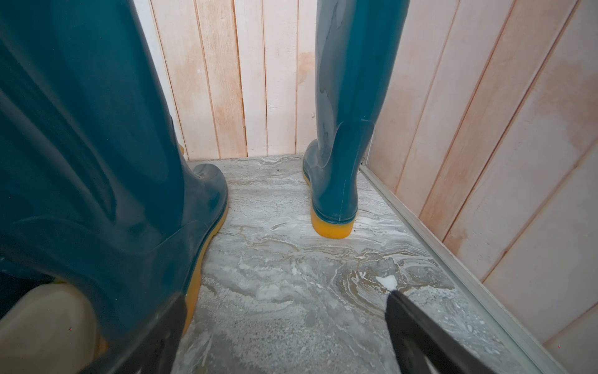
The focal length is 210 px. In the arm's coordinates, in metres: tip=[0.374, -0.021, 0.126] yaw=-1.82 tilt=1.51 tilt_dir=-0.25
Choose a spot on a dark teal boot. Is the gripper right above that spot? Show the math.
Dark teal boot: at (360, 26)
Spot straight below the gripper: below the picture
Error right in the picture ≈ 0.054 m
Error up in the picture ≈ 0.129 m
Picture right, in the arm's axes = (cos(yaw), sin(yaw)) = (cos(-1.82), sin(-1.82)) = (-0.247, -0.969)
Picture up, in the arm's axes = (-sin(yaw), cos(yaw)) = (0.969, -0.247)
Move = error right × picture right + error up × picture up = 0.054 × (-0.247, -0.969) + 0.129 × (0.969, -0.247) = (0.112, -0.084) m
Goal = tip + move = (0.374, -0.021) + (0.112, -0.084) = (0.486, -0.105) m
Distance to move = √(0.112² + (-0.084)²) = 0.140 m
Lined up (within 0.02 m)? 0.140 ≥ 0.02, so no
